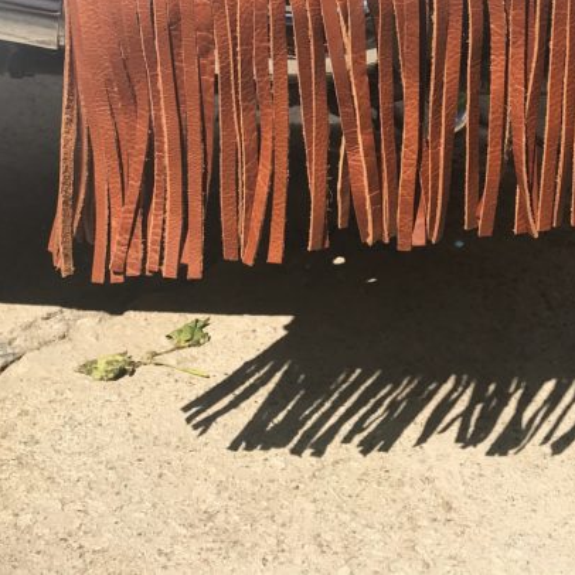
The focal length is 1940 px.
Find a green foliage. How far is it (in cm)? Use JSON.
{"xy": [136, 363], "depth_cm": 122.6}
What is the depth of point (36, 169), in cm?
148.2
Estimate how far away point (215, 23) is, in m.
1.089
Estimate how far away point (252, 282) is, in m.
1.329
